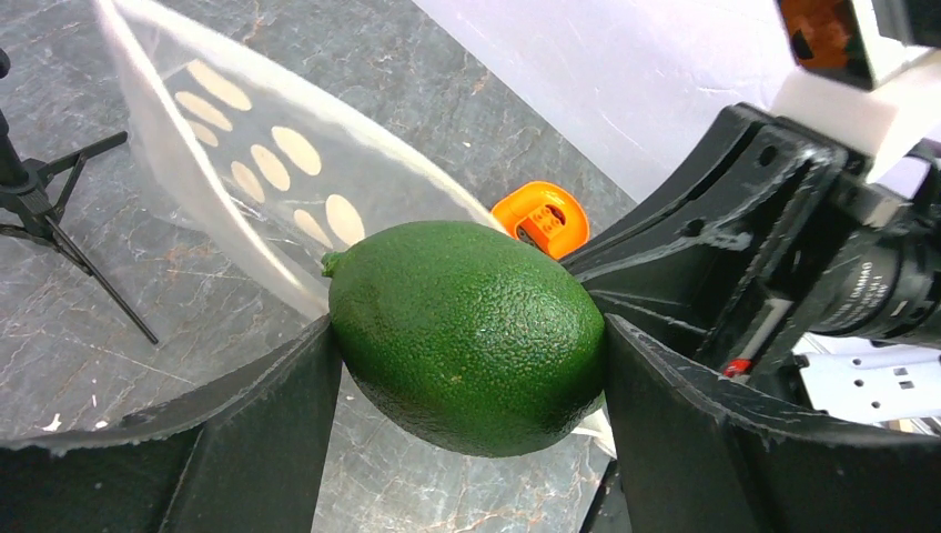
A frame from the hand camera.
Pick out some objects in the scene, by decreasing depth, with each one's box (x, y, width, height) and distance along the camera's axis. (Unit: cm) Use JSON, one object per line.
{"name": "orange plastic part", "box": [492, 181, 98, 79], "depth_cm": 53.3}
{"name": "black tripod", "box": [0, 49, 159, 295], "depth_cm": 28.5}

